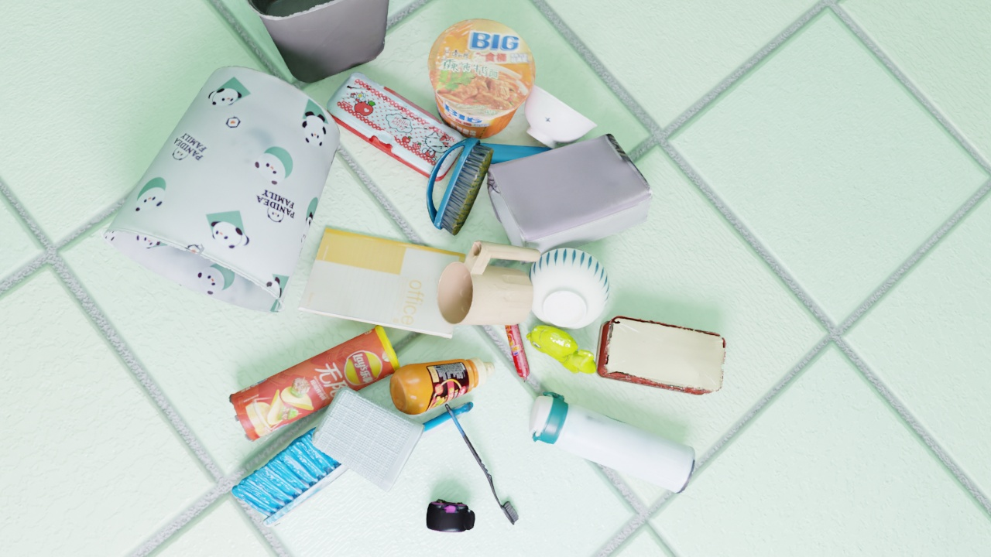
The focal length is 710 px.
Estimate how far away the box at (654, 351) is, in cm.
99.4
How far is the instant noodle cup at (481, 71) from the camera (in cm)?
102.9
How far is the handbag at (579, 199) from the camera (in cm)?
101.7
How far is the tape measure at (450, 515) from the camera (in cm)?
93.0
